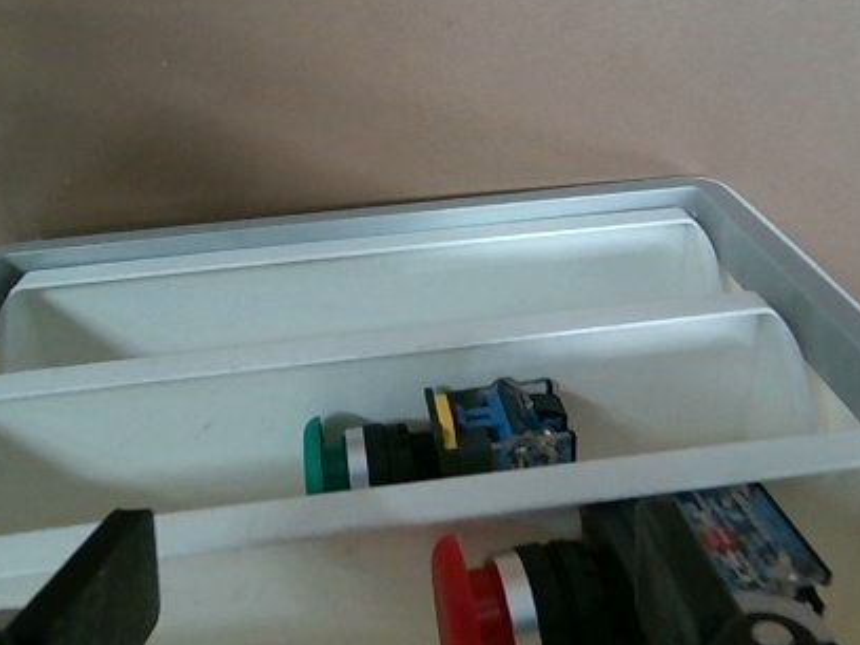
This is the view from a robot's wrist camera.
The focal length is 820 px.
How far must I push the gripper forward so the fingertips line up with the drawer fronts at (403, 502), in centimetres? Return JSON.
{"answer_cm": 1.8}
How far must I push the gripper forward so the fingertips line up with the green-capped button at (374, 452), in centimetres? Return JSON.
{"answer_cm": 6.0}
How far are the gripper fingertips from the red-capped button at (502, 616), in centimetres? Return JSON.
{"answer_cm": 2.7}
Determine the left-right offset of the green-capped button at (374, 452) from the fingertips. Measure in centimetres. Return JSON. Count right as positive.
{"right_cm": -1.2}
